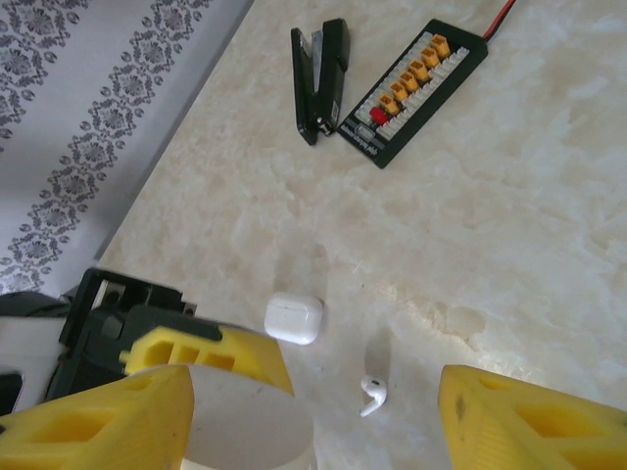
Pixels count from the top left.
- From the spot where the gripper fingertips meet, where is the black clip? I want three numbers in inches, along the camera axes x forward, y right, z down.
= 12.9, 0.3, -8.3
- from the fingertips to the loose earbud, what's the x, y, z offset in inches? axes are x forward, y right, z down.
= 8.1, 1.8, 3.4
